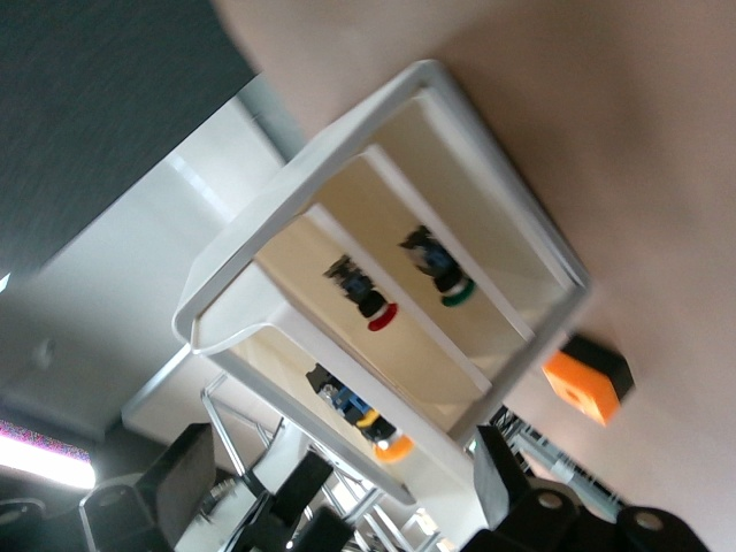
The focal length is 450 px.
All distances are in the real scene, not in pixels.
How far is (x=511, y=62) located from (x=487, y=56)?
0.072 feet

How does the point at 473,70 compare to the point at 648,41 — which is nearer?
the point at 648,41

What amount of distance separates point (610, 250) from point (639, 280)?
0.123 ft

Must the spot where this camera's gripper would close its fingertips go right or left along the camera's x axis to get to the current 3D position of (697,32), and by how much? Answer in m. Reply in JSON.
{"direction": "right", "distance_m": 0.163}

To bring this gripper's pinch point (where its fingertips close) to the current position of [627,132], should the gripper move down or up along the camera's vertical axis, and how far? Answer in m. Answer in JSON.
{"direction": "up", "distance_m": 0.156}

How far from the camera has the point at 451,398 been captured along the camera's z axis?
1.465 ft

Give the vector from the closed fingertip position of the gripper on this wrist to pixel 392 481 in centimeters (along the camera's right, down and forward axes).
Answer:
(3.1, 13.3, 26.9)

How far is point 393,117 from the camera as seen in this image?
37.0 centimetres

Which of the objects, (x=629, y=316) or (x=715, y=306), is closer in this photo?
(x=715, y=306)

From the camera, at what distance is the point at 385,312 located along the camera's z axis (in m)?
0.449

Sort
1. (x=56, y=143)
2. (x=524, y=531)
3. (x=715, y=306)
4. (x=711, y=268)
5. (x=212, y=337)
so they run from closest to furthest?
(x=524, y=531) < (x=212, y=337) < (x=711, y=268) < (x=715, y=306) < (x=56, y=143)

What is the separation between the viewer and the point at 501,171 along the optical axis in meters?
0.392

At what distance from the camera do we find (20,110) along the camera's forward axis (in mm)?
2071

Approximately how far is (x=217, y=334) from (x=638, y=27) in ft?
0.958

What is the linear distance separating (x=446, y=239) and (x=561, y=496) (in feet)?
0.991

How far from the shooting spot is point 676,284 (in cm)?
35.4

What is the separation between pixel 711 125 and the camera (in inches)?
9.27

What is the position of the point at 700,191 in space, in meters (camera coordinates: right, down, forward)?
(0.202, -0.055, 0.271)

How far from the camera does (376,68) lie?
44.4cm

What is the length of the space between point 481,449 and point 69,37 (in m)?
2.681

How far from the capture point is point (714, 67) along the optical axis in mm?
213

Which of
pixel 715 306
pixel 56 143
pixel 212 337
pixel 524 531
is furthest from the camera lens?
pixel 56 143

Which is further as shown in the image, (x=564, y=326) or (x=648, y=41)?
(x=564, y=326)

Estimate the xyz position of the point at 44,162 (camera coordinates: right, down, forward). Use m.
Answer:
(-1.638, -0.591, 2.209)

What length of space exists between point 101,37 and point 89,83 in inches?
8.87

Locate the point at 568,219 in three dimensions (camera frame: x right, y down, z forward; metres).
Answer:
(0.177, -0.055, 0.398)

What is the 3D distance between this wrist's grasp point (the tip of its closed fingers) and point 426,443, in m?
0.177
